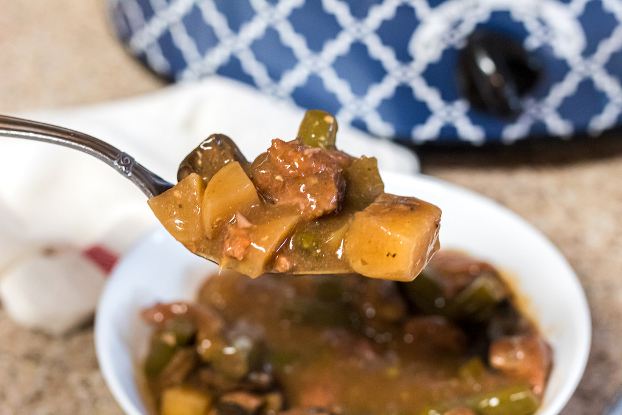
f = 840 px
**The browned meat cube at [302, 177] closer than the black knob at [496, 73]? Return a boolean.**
true

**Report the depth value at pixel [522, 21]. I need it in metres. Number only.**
0.315

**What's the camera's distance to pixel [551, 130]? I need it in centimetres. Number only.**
35.6

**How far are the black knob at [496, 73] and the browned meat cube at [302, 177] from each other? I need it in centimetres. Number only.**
12.3

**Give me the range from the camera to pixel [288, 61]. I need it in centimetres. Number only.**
36.2

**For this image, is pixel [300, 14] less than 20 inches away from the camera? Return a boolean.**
true

